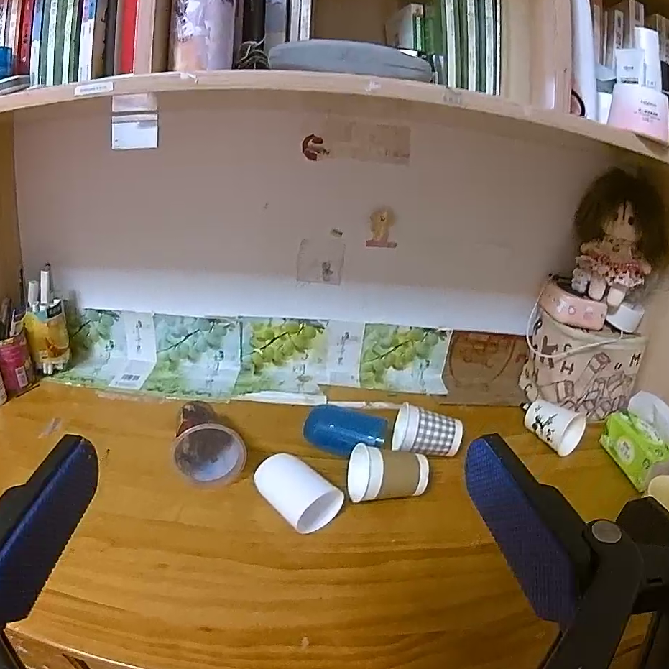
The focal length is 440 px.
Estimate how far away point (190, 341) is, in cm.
76.8
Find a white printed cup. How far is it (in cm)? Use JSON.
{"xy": [555, 425], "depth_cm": 54.2}
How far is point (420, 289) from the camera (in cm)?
70.4
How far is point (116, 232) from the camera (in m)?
0.705
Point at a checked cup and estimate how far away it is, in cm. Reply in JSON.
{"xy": [427, 430], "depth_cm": 54.2}
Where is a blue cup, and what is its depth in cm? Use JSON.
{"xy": [345, 426], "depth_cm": 55.2}
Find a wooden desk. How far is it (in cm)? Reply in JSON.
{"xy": [205, 579], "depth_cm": 37.8}
